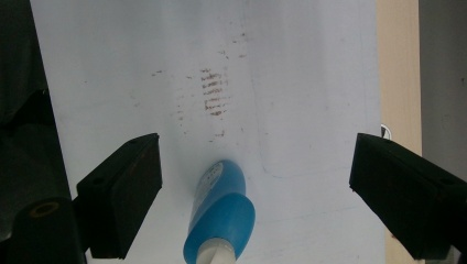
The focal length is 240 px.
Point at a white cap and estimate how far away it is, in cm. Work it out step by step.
Pixel: (216, 253)
Edge pixels: (198, 250), (234, 250)
Size in the image = 234 - 198 = 36 px
True size ~ 2.9 cm
Distance from the camera = focal length * true size / size in the image = 240 * 2.9 / 36 = 19.3 cm
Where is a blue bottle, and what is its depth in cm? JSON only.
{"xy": [223, 215], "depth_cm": 22.0}
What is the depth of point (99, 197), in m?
0.062
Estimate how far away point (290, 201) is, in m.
0.398
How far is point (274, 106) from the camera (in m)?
0.377
